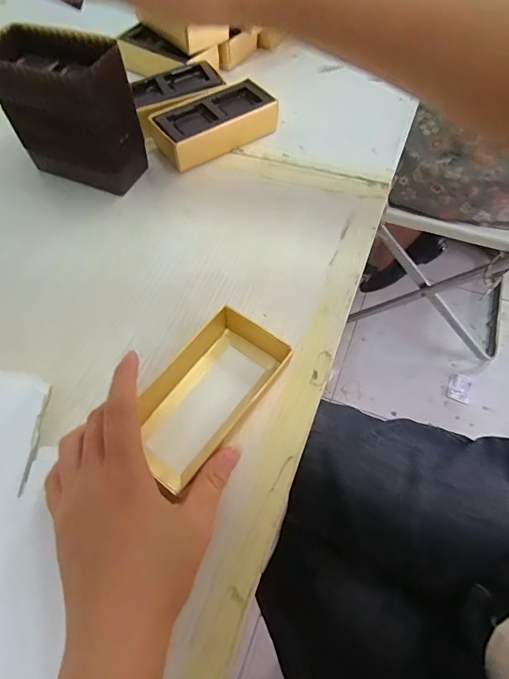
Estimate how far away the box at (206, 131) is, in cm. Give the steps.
Opposite edges: (156, 148), (274, 98)
Actual size: about 12.6 cm
Size in pixels = sqrt((274 - 156)^2 + (148 - 98)^2) = 128 px
Focal length: about 420 px
Distance = focal length * actual size / size in pixels = 420 * 12.6 / 128 = 41.3 cm
